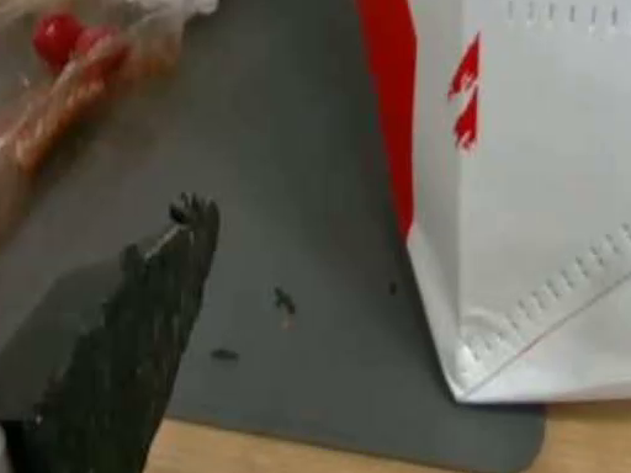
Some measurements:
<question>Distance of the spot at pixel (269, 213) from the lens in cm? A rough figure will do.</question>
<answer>28 cm</answer>
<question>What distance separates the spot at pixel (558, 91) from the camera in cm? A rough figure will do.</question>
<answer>14 cm</answer>
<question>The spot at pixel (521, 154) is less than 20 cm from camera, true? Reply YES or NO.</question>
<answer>YES</answer>
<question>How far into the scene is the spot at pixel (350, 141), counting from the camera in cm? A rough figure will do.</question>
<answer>31 cm</answer>
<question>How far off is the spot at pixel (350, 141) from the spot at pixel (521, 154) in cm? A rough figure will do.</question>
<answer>16 cm</answer>
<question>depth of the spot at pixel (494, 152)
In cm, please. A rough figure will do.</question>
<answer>15 cm</answer>
